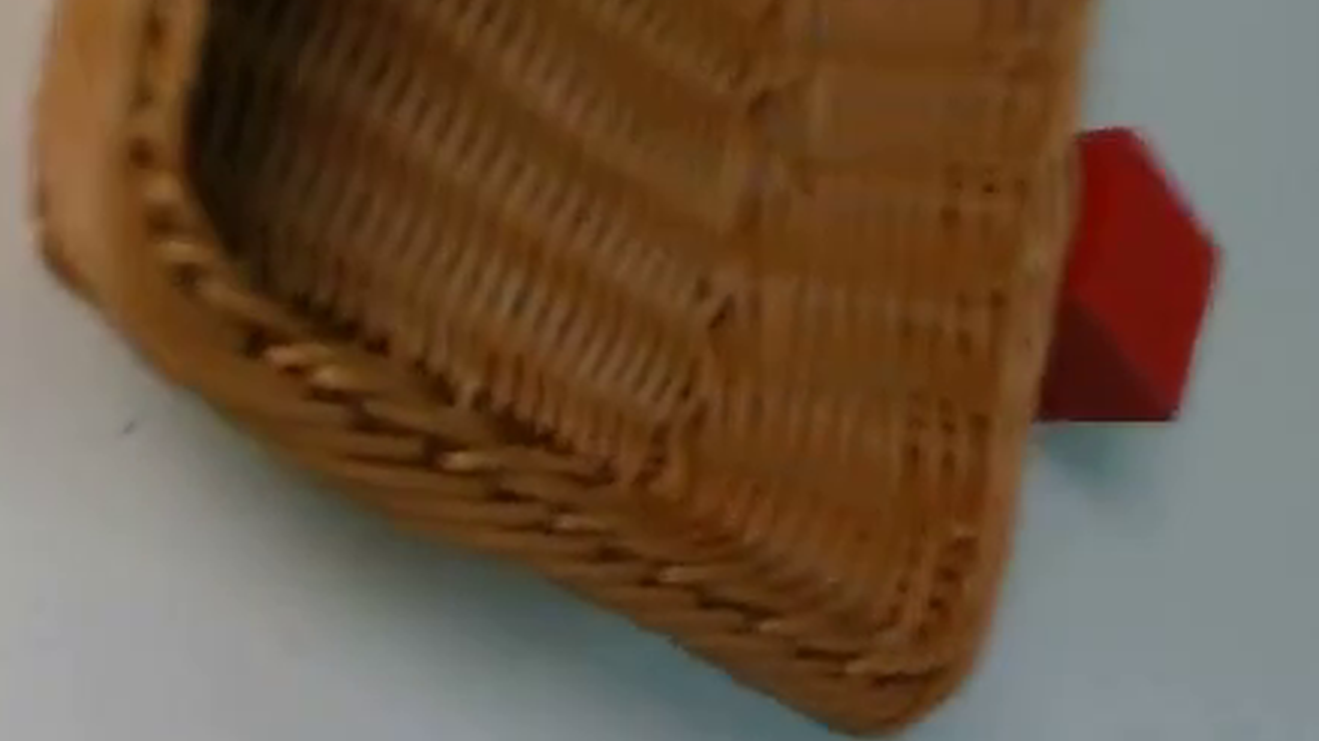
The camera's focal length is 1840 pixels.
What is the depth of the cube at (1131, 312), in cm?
42.4
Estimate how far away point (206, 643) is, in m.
0.30
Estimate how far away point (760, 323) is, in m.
0.37
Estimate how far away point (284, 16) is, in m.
0.31
